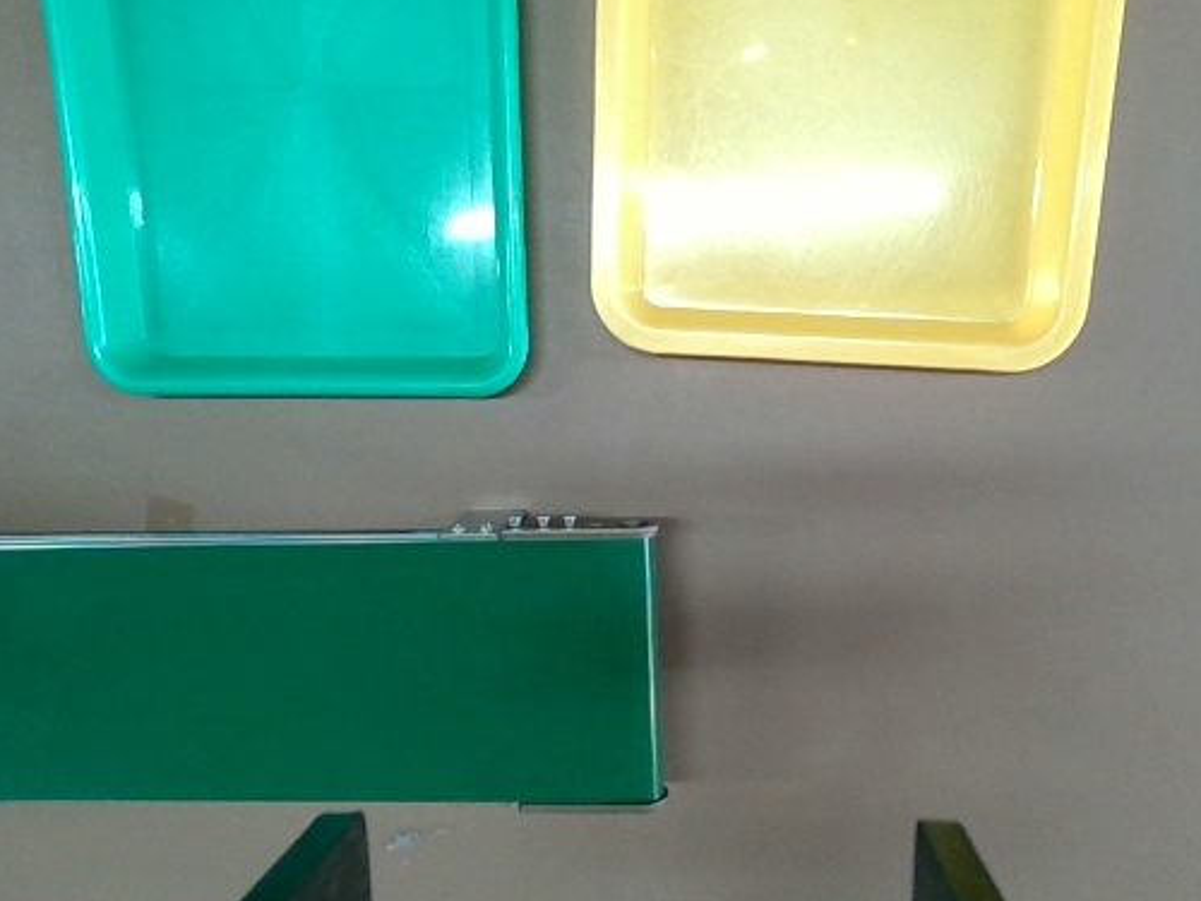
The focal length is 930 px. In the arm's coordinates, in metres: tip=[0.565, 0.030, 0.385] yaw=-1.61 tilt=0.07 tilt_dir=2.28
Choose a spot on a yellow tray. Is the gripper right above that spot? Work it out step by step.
Yellow tray: at (853, 128)
Where the gripper would land: (721, 497)
Offset right in the image ≈ 0.075 m
Offset up in the image ≈ 0.204 m
Image right, in the arm's axes = (cos(yaw), sin(yaw)) = (cos(-1.61), sin(-1.61)) = (-0.039, -0.999)
Image up, in the arm's axes = (-sin(yaw), cos(yaw)) = (0.999, -0.039)
Move = offset right × image right + offset up × image up = 0.075 × (-0.039, -0.999) + 0.204 × (0.999, -0.039) = (0.201, -0.083) m
Target = tip + move = (0.565, 0.030) + (0.201, -0.083) = (0.766, -0.053) m
Distance to move = √(0.201² + (-0.083)²) = 0.217 m
Lined up (within 0.02 m)? 0.217 ≥ 0.02, so no
